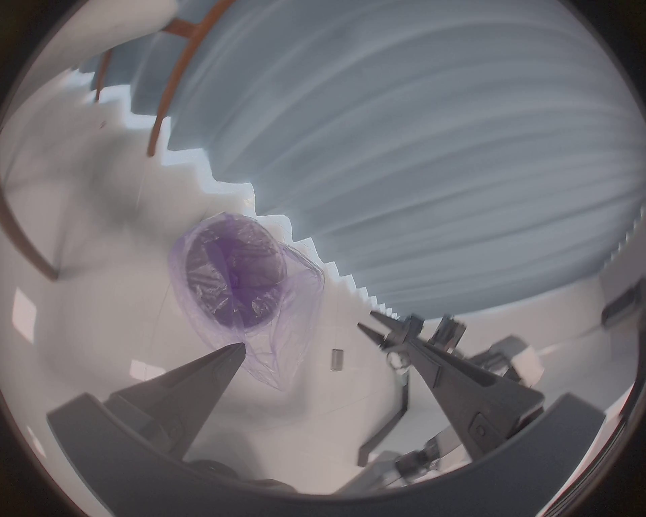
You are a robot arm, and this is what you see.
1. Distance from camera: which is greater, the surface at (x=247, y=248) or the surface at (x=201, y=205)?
the surface at (x=201, y=205)
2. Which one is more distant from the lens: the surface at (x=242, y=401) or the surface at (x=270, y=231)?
the surface at (x=270, y=231)
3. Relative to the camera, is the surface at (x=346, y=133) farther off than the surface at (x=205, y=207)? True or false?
false
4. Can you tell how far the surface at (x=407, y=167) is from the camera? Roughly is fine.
46 cm
